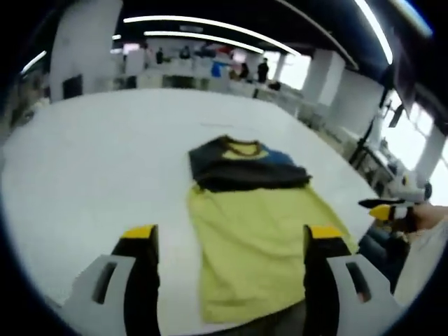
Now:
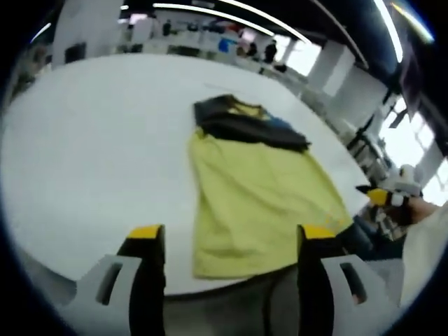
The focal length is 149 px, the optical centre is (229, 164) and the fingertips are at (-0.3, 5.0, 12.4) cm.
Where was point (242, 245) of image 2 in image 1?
[244, 295]
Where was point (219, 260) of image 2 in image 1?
[223, 308]
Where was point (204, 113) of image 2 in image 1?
[199, 165]
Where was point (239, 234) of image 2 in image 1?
[241, 286]
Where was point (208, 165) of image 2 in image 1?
[207, 224]
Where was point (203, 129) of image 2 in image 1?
[199, 184]
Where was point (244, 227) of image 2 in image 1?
[245, 279]
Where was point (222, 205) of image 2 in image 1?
[223, 262]
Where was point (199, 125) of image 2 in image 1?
[196, 180]
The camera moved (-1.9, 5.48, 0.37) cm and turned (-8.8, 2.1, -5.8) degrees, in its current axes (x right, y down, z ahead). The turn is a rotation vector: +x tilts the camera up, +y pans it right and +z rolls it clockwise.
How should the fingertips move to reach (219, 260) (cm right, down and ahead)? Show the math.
Match in image 1: (223, 308)
Lens distortion: too large to triangulate
Depth by eye: about 14.7 cm
Right of the camera: about -1.2 cm
Down from the camera: about 11.2 cm
From the fingertips = (right, down, depth) - fingertips = (-1.2, 11.2, 14.7) - (-0.3, 5.0, 12.4) = (-0.9, 6.2, 2.3) cm
Is that point where the fingertips would close? no
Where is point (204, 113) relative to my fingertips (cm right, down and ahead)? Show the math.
Match in image 1: (199, 165)
Lens distortion: too large to triangulate
Depth by eye: about 31.9 cm
Right of the camera: about -5.8 cm
Down from the camera: about -11.3 cm
From the fingertips = (right, down, depth) - fingertips = (-5.8, -11.3, 31.9) - (-0.3, 5.0, 12.4) = (-5.5, -16.3, 19.5) cm
Is that point where the fingertips would close? no
